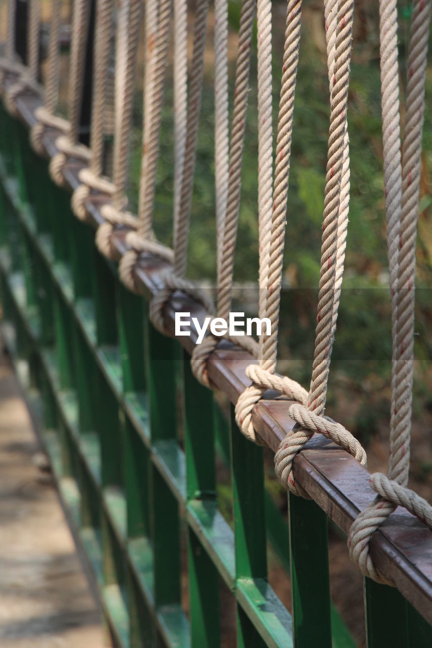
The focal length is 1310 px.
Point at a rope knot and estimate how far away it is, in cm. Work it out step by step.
Location: (304, 437)
Opposite edges: (274, 460), (344, 427)
Apparent size = √((344 - 274)² + (460 - 427)²) = 77 px
Actual size ≈ 8.0 cm
Distance = focal length × actual size / apparent size = 1310 × 8.0 / 77 = 136.1 cm
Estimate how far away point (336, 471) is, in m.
1.314
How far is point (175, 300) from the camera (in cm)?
182.7
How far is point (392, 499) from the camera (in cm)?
121.3
